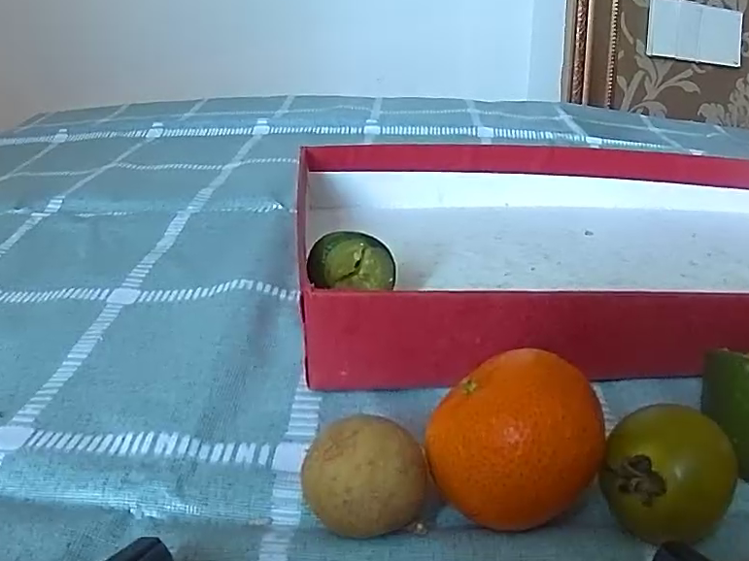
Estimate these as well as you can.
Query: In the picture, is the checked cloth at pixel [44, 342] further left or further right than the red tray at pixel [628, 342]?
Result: left
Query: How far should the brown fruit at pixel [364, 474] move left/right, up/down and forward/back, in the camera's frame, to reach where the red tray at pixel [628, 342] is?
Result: right: 7.9 centimetres, up: 3.2 centimetres and forward: 6.6 centimetres
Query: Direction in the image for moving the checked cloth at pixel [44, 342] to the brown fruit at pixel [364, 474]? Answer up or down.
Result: down
